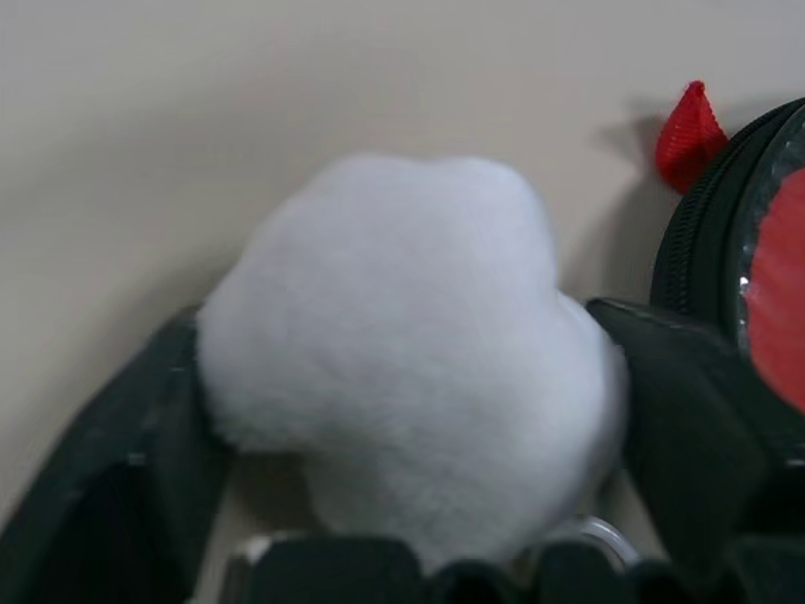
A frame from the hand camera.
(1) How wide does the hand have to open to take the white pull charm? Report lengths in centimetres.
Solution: 5.6 cm
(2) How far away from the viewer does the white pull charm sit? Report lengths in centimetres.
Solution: 6.7 cm
